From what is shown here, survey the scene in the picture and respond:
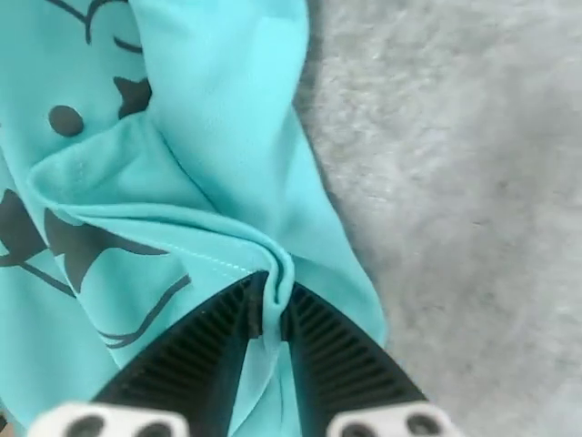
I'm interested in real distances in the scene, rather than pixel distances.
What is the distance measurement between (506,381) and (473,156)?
0.421 ft

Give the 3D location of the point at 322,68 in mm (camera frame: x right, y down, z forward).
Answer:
(8, -53, 146)

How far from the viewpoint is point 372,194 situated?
168 mm

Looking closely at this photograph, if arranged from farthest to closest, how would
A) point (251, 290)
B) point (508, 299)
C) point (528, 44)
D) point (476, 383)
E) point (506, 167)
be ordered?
point (476, 383)
point (508, 299)
point (506, 167)
point (528, 44)
point (251, 290)

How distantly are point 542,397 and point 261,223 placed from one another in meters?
0.186

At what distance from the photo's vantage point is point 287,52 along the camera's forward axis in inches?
5.01

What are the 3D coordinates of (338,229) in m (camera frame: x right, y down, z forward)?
(0.015, 0.004, 0.154)

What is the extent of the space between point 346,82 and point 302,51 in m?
0.026

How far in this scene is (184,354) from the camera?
0.094 m

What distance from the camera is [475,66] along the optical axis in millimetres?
145

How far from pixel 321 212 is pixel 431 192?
0.161ft

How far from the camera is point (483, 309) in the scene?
19.4cm

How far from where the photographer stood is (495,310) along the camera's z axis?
0.195m

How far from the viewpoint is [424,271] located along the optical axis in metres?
0.185

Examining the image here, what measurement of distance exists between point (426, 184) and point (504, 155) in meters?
0.031

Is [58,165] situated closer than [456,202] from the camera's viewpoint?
Yes

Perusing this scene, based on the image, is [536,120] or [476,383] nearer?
[536,120]

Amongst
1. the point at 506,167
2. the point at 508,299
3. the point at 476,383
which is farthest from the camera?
the point at 476,383

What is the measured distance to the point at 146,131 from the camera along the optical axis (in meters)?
0.145

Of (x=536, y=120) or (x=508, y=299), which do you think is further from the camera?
(x=508, y=299)

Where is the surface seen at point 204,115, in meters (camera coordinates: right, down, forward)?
(-0.031, -0.034, 0.134)

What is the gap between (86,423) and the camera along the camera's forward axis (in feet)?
0.233

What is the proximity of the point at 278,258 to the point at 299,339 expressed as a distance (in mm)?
37
